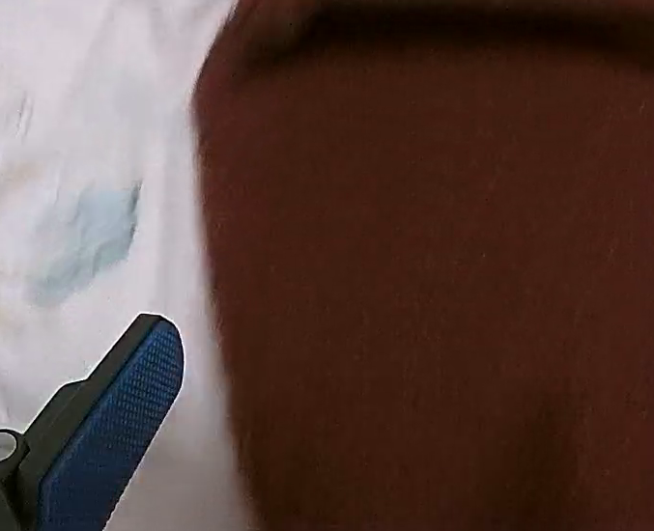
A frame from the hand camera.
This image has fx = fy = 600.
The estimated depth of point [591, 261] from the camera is 16.6 cm.
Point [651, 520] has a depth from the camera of 14.6 cm.
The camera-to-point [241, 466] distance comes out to 16.4 cm.
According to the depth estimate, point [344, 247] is 17.5 cm from the camera.
